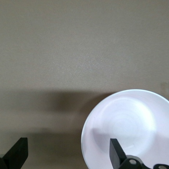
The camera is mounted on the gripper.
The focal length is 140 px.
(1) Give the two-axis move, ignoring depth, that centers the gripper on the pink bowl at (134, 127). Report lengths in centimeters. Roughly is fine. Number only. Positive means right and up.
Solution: 9, 0
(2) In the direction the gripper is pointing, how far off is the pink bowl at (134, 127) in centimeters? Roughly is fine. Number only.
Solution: 4
